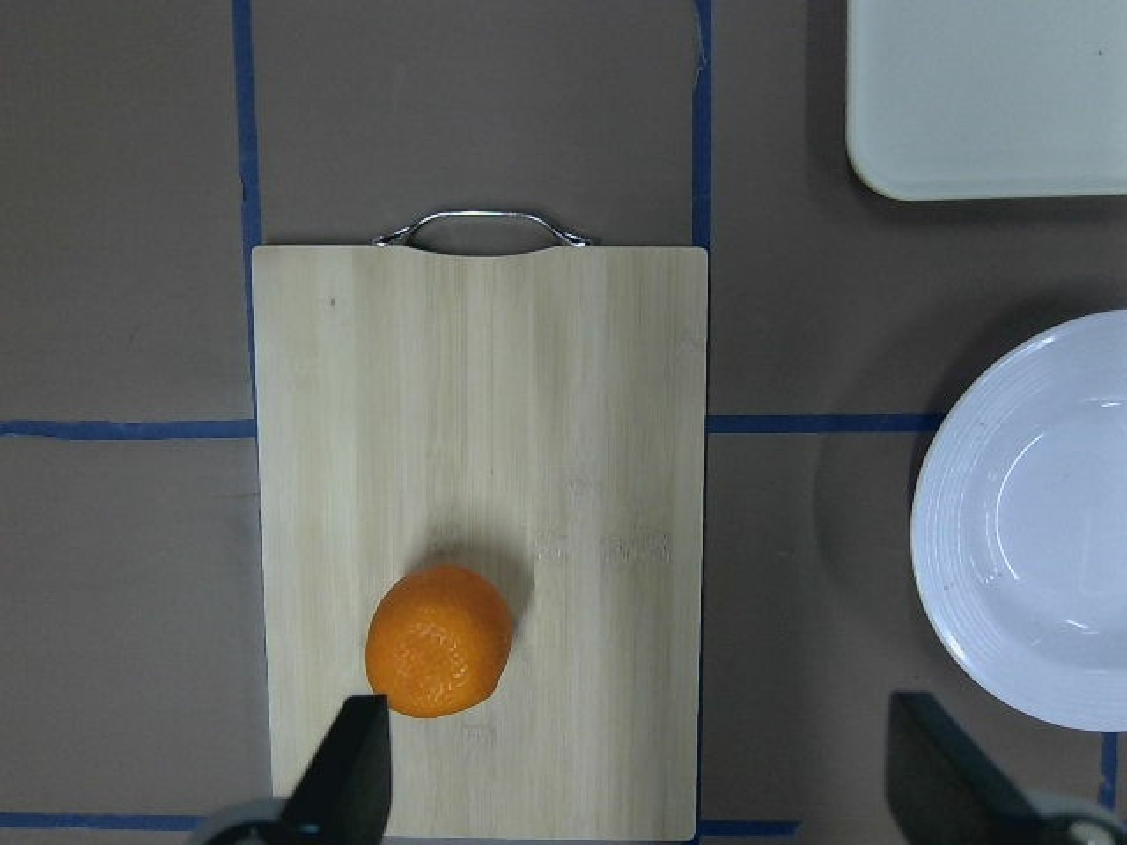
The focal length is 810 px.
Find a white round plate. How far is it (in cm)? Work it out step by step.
Pixel: (1018, 509)
Endpoints: (1018, 347), (1018, 708)
Size in pixels = 708 − 347 = 361 px
Physical size ≈ 19.1 cm
Distance from the camera = focal length × physical size ÷ size in pixels = 810 × 19.1 ÷ 361 = 42.9 cm
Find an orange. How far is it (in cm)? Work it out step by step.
Pixel: (441, 634)
Endpoints: (414, 715), (463, 568)
Size in pixels = √((463 − 414)² + (715 − 568)²) = 155 px
Physical size ≈ 7.3 cm
Distance from the camera = focal length × physical size ÷ size in pixels = 810 × 7.3 ÷ 155 = 38.1 cm
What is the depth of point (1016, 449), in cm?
43.0
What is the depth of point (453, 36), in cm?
42.3
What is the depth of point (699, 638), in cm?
45.3
